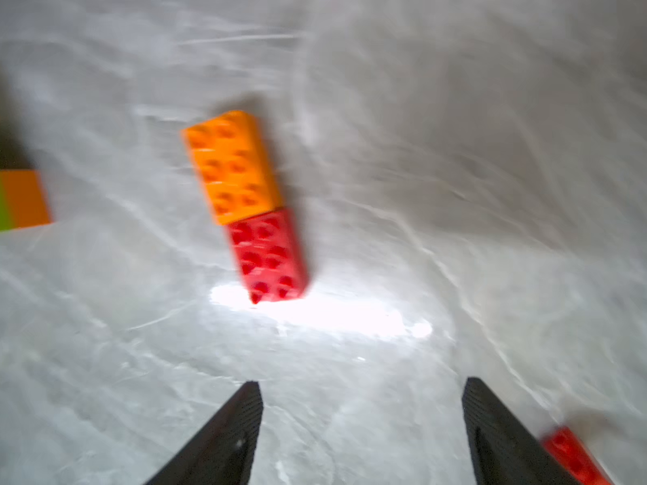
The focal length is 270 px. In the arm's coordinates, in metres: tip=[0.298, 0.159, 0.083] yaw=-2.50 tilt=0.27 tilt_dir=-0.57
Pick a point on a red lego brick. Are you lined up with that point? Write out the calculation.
Red lego brick: at (267, 251)
Going straight down, the gripper lands at: (369, 300)
Gap right in the picture ≈ -0.055 m
Gap up in the picture ≈ 0.033 m
Picture right, in the arm's axes = (cos(yaw), sin(yaw)) = (cos(-2.50), sin(-2.50)) = (-0.801, -0.598)
Picture up, in the arm's axes = (-sin(yaw), cos(yaw)) = (0.598, -0.801)
Move = gap right × picture right + gap up × picture up = -0.055 × (-0.801, -0.598) + 0.033 × (0.598, -0.801) = (0.064, 0.006) m
Target = tip + move = (0.298, 0.159) + (0.064, 0.006) = (0.362, 0.165) m
Distance to move = √(0.064² + 0.006²) = 0.064 m
Lined up (within 0.02 m)? 0.064 ≥ 0.02, so no
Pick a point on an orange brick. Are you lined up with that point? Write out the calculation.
Orange brick: at (229, 159)
Going straight down, the gripper lands at: (369, 300)
Gap right in the picture ≈ -0.071 m
Gap up in the picture ≈ 0.078 m
Picture right, in the arm's axes = (cos(yaw), sin(yaw)) = (cos(-2.50), sin(-2.50)) = (-0.801, -0.598)
Picture up, in the arm's axes = (-sin(yaw), cos(yaw)) = (0.598, -0.801)
Move = gap right × picture right + gap up × picture up = -0.071 × (-0.801, -0.598) + 0.078 × (0.598, -0.801) = (0.104, -0.020) m
Target = tip + move = (0.298, 0.159) + (0.104, -0.020) = (0.402, 0.139) m
Distance to move = √(0.104² + (-0.020)²) = 0.106 m
Lined up (within 0.02 m)? 0.106 ≥ 0.02, so no
